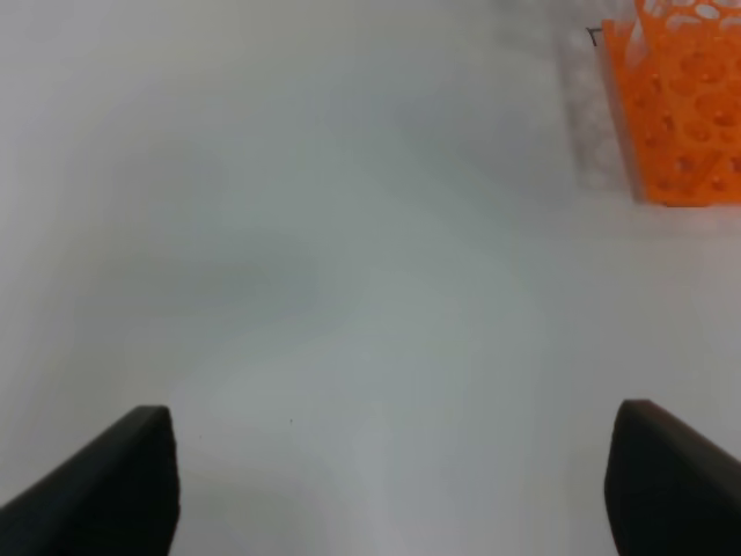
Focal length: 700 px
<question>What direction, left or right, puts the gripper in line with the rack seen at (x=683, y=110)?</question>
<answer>right</answer>
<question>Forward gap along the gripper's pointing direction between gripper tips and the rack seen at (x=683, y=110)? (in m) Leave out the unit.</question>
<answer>0.326</answer>
